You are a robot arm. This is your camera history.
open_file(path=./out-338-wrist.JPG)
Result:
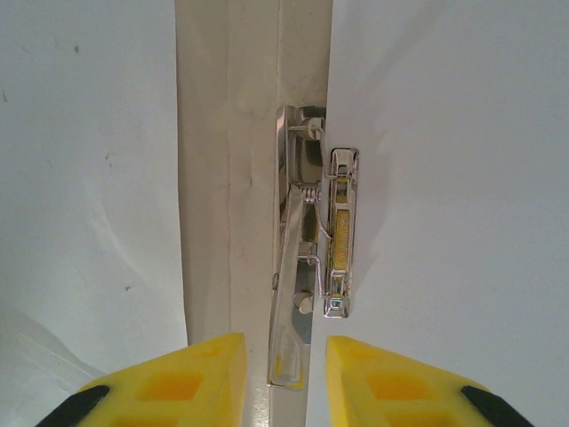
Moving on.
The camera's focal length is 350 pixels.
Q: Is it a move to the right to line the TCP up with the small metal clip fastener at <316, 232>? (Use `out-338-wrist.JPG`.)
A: yes
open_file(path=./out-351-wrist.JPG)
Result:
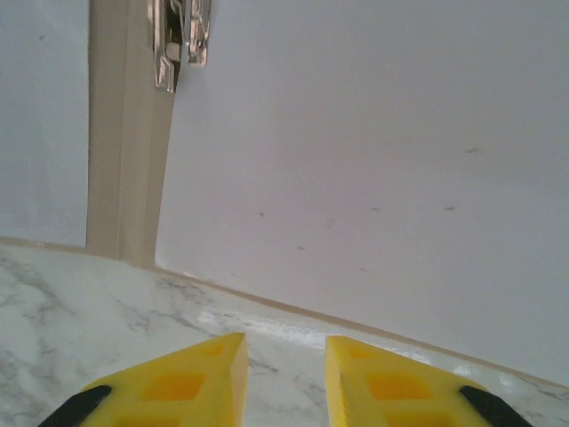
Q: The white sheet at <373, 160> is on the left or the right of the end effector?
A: Right, no doubt.
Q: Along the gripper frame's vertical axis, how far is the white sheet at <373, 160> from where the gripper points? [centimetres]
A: Roughly 2.8 cm up.
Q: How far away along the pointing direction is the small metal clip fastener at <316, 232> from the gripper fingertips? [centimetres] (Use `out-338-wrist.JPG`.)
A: 5.7 cm.
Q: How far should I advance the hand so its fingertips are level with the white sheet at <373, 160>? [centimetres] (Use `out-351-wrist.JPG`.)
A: Estimated 8.8 cm.
